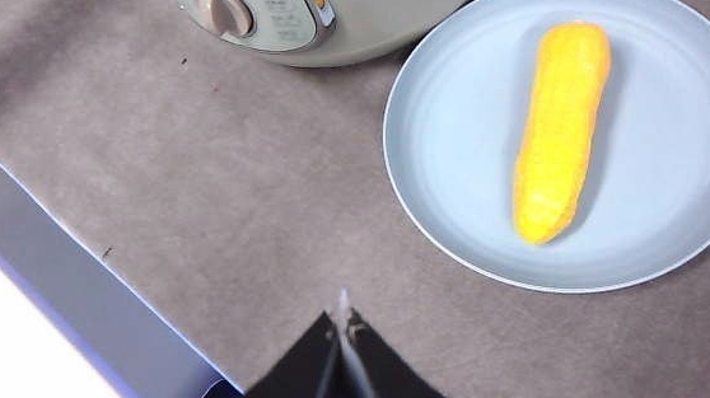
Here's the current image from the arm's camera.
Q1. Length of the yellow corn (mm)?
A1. 129 mm

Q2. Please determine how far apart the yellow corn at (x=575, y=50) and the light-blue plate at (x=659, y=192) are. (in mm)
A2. 91 mm

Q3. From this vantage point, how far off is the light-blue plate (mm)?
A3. 316 mm

